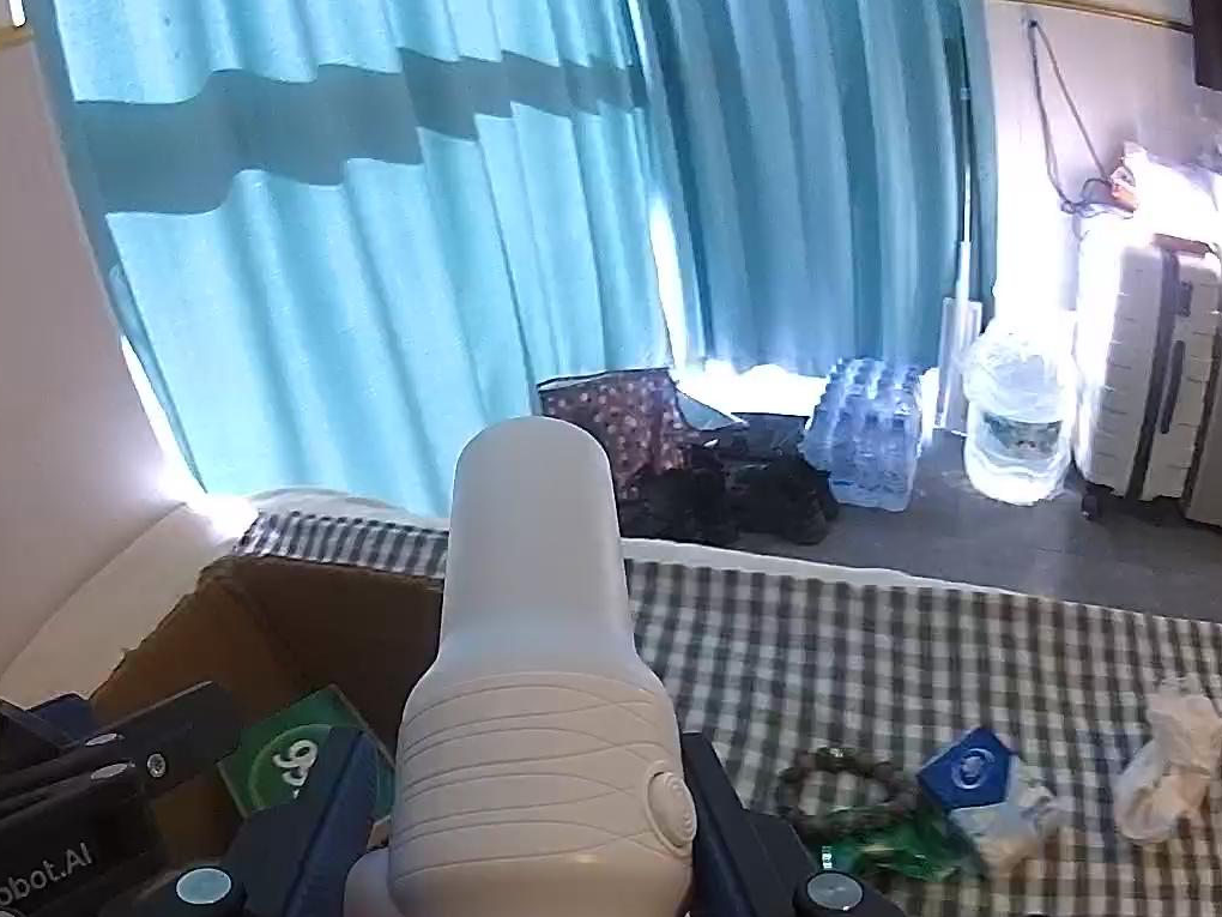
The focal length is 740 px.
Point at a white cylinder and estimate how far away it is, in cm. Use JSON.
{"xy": [543, 808], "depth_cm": 8.2}
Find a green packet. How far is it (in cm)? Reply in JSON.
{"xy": [277, 754], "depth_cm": 34.1}
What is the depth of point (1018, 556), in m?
1.279
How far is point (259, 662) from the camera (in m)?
0.411
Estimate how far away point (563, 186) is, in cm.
149.4
